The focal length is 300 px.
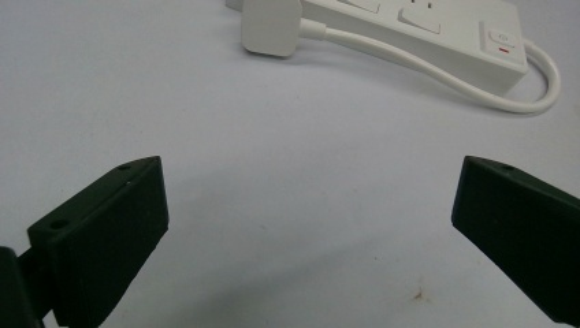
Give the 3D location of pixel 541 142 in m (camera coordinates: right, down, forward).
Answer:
(0.166, -0.014, 0.195)

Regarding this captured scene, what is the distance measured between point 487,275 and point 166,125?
0.590 ft

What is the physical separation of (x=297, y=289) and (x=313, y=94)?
0.12 meters

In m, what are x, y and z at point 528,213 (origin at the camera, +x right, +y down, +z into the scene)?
(0.057, 0.012, 0.071)

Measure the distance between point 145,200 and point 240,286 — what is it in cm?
6.5

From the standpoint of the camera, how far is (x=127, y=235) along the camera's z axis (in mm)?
71

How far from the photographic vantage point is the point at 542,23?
0.28 meters

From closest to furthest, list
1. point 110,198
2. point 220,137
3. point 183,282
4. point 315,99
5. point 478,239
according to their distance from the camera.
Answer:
1. point 110,198
2. point 478,239
3. point 183,282
4. point 220,137
5. point 315,99

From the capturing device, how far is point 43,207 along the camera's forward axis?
0.13 metres

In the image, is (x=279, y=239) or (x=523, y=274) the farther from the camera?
(x=279, y=239)

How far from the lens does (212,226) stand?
0.444 ft

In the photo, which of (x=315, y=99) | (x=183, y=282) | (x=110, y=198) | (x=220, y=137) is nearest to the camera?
(x=110, y=198)

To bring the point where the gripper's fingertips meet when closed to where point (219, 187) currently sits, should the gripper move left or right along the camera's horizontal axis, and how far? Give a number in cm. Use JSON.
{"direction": "left", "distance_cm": 4.4}

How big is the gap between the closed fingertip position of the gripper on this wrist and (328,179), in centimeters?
4.5

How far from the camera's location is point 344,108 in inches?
7.26

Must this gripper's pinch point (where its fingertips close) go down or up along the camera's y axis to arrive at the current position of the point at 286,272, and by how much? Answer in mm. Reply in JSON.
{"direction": "down", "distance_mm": 40}

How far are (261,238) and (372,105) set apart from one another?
11.1 centimetres

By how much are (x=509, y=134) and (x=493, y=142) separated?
0.056ft

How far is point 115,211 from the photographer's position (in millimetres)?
67

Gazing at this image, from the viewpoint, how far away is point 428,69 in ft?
0.63

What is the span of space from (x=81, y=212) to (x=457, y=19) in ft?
0.82

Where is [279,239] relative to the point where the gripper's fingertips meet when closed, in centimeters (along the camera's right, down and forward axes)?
(-1.4, 2.7, 2.3)

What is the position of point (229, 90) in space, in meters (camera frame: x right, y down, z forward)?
(-0.037, -0.044, 0.179)

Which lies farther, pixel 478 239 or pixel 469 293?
pixel 469 293

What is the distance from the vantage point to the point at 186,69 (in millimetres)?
183

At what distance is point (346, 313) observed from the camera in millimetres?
125

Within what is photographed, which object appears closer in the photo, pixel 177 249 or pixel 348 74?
pixel 177 249
